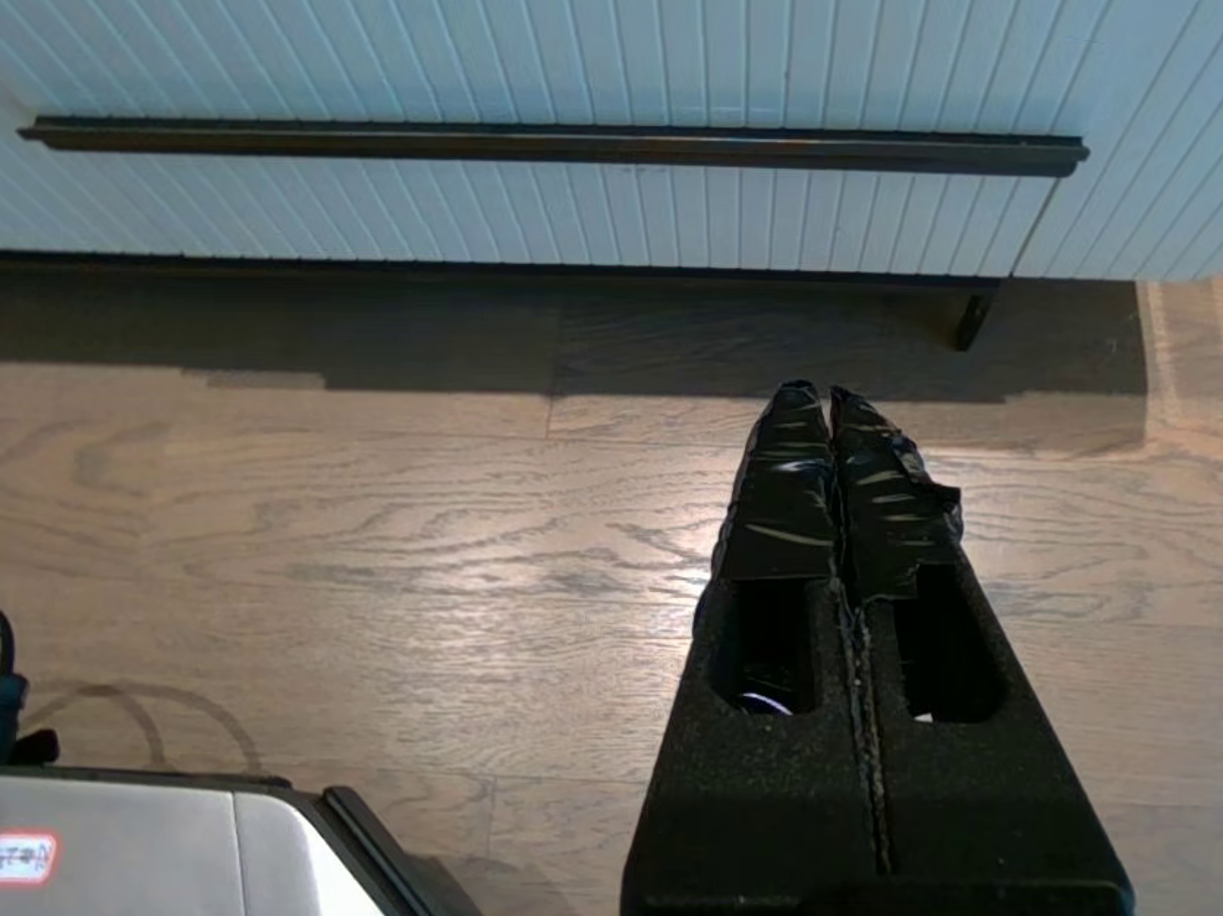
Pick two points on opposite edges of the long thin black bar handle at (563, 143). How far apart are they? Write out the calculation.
Actual span ≈ 59.1 cm
Edges: (18, 130), (1085, 157)
Span in pixels = √((1085 − 18)² + (157 − 130)²) = 1067 px
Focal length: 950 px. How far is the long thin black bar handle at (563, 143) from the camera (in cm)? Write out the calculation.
Depth = focal length × actual span ÷ span in pixels = 950 × 59.1 ÷ 1067 = 52.6 cm
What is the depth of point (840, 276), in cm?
69.3
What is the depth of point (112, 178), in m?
0.579
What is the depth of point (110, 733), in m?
0.677
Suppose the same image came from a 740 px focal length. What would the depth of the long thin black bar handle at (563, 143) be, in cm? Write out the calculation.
Depth = focal length × actual span ÷ span in pixels = 740 × 59.1 ÷ 1067 = 41.0 cm
